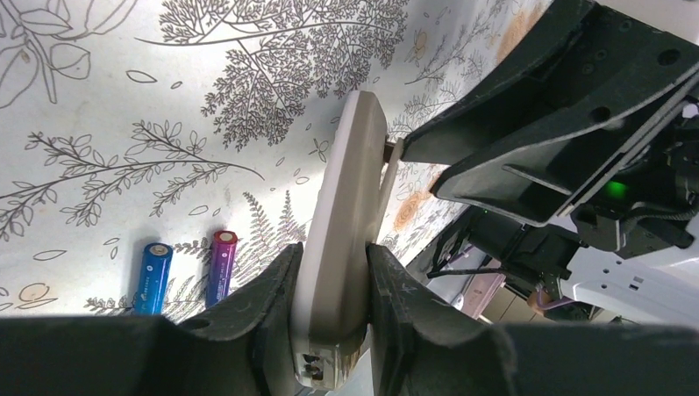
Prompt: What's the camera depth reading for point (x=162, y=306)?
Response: 17 centimeters

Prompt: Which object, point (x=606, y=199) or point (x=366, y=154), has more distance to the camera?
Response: Point (x=606, y=199)

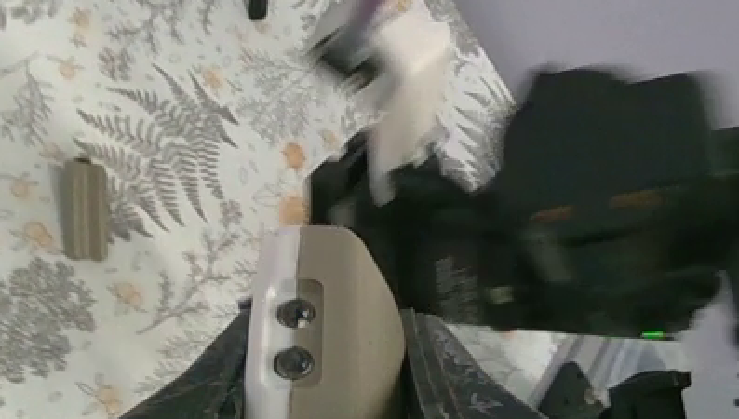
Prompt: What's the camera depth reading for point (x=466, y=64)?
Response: 82 centimeters

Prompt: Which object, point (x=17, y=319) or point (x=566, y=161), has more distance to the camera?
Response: Point (x=17, y=319)

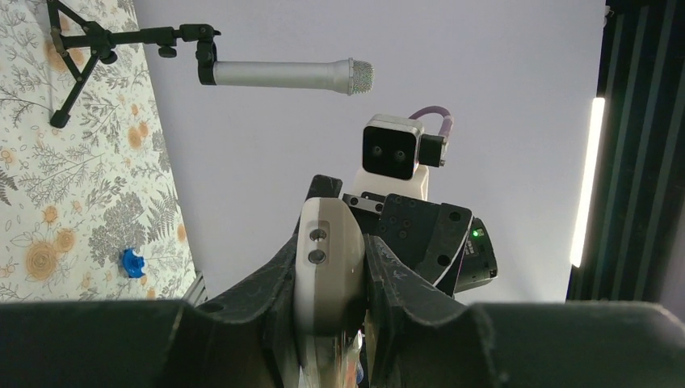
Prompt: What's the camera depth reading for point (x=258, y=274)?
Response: 10 centimeters

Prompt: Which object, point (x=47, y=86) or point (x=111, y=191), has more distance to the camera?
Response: Point (x=111, y=191)

